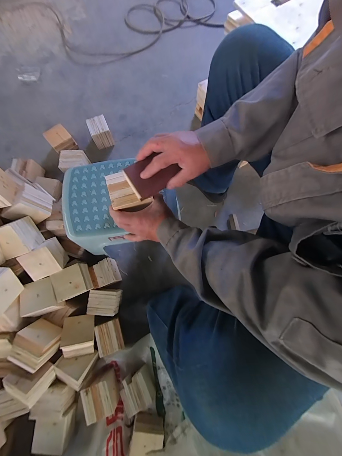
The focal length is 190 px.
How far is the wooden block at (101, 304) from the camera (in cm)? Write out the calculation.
Opposite edges: (87, 302), (120, 302)
Actual span ≈ 11.8 cm
Span in pixels = 120 - 87 = 33 px
Distance = focal length · actual span / span in pixels = 190 · 11.8 / 33 = 67.9 cm
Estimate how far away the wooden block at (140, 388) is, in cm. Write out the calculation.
Opposite edges: (144, 364), (144, 410)
Actual span ≈ 15.1 cm
Span in pixels = 410 - 364 = 46 px
Distance = focal length · actual span / span in pixels = 190 · 15.1 / 46 = 62.4 cm
